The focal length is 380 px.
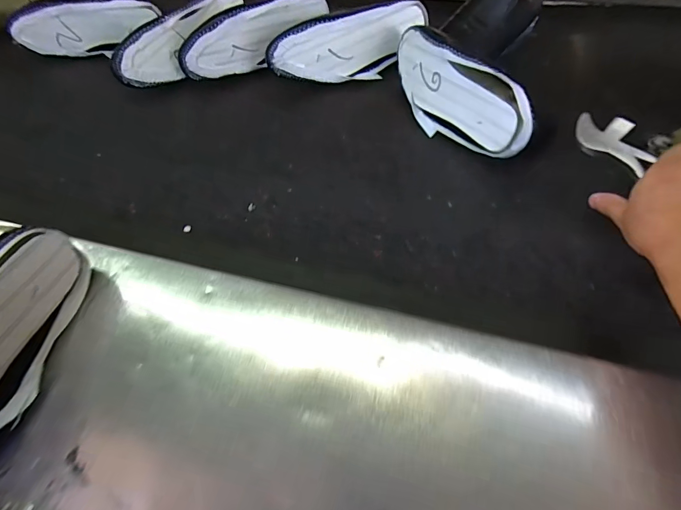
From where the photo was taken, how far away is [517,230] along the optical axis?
0.426 m

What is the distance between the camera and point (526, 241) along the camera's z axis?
41.6 centimetres

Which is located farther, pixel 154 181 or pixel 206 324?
pixel 154 181

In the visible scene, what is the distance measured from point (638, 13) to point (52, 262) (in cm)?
93.1

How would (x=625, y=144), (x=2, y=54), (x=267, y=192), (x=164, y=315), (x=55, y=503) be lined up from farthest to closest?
(x=2, y=54), (x=267, y=192), (x=625, y=144), (x=164, y=315), (x=55, y=503)

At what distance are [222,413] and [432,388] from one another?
163 millimetres

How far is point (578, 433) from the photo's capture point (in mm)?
271

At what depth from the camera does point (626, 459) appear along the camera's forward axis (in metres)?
0.259

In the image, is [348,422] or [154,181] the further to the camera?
[154,181]

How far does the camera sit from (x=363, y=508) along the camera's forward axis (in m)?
0.255

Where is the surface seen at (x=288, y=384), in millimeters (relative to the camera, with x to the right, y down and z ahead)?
(-41, 103, 298)

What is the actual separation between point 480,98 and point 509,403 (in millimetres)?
354

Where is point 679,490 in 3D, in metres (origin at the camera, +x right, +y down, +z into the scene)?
(0.216, 0.151, 0.248)

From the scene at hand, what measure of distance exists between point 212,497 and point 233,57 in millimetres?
592

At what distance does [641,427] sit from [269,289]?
0.993ft

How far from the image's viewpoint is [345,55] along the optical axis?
22.67 inches

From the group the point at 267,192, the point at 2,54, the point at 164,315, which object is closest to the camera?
the point at 164,315

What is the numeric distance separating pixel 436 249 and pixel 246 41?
17.73 inches

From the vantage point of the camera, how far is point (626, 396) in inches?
11.17

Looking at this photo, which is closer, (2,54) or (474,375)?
(474,375)

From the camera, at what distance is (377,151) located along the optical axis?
1.659 ft

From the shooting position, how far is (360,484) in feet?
0.861

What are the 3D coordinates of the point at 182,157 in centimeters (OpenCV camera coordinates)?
(-22.8, -14.1, 53.3)
